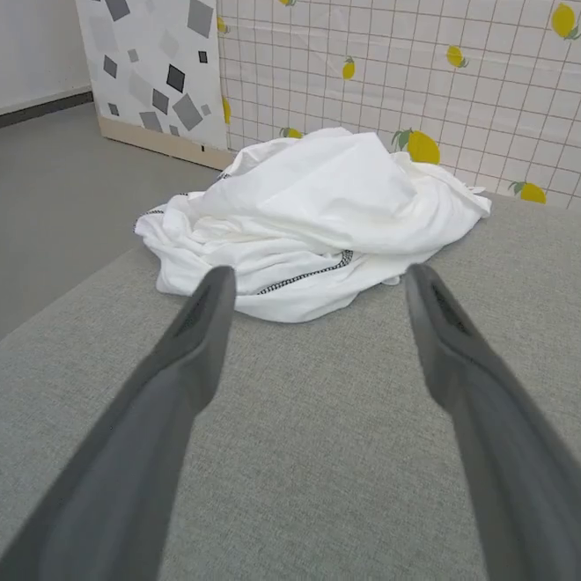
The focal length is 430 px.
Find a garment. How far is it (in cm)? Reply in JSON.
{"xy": [312, 216], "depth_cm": 29.4}
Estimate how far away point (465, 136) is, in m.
0.941
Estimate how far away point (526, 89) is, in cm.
84.2
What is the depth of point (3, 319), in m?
0.811
